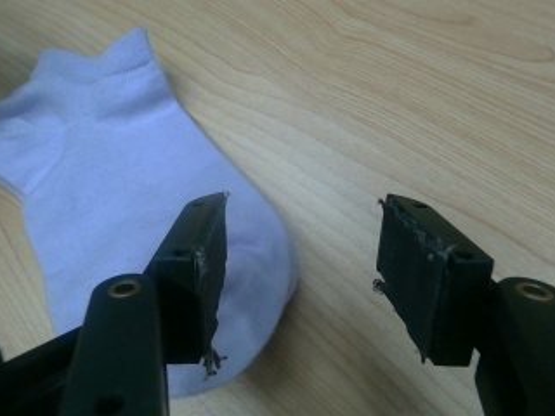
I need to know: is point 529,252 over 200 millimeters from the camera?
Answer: no
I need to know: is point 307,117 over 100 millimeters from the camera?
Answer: yes
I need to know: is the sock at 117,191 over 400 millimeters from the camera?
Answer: no
